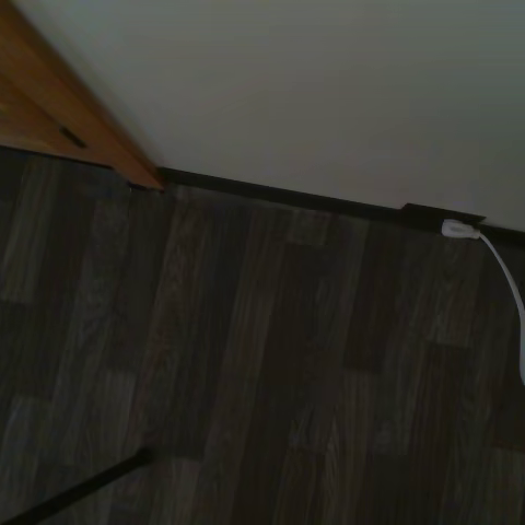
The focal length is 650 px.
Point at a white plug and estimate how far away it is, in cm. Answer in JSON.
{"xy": [459, 231], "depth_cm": 122.8}
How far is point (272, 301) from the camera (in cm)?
132.6
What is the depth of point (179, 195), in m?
1.34
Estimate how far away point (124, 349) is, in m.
1.33
